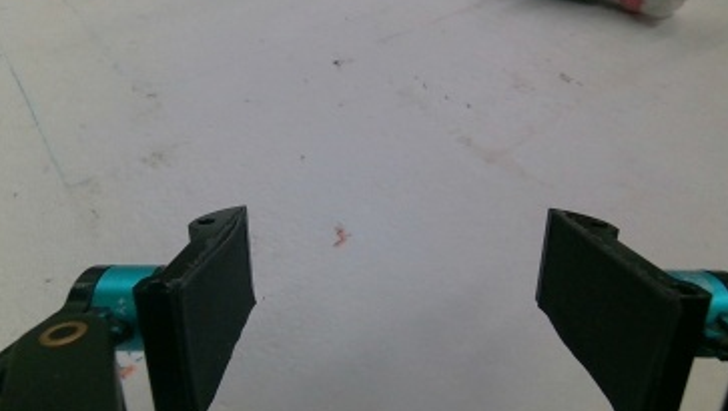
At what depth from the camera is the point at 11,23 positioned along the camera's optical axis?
31.6 cm

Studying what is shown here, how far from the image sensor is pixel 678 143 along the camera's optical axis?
0.835 feet

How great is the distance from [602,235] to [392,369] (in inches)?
3.62

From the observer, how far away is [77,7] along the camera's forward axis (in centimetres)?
33.9

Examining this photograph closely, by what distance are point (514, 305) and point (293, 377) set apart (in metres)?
0.09

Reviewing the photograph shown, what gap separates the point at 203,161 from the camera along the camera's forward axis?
0.22 meters

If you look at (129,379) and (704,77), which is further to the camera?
(704,77)

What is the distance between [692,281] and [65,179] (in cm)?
24.5

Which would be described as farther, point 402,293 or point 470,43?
point 470,43

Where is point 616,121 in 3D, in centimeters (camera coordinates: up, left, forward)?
(5.1, -15.2, 26.6)

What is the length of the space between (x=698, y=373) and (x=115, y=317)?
0.620 ft

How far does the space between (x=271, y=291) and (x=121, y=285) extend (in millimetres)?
100

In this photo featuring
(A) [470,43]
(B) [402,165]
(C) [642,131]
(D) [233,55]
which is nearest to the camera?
(B) [402,165]

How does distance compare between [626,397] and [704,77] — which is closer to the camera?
[626,397]

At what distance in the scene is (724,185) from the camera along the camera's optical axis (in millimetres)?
231

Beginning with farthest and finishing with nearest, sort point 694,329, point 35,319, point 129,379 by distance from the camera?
point 35,319 → point 129,379 → point 694,329

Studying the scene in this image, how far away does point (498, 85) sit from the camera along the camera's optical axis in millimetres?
289

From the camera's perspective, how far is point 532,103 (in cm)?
27.6

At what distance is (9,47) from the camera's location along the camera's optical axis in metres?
0.29

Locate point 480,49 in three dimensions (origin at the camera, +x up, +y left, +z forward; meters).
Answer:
(0.114, -0.085, 0.322)

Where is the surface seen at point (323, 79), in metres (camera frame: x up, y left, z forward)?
(0.082, 0.026, 0.282)

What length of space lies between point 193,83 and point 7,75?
0.393 ft

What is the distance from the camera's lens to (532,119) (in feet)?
0.86
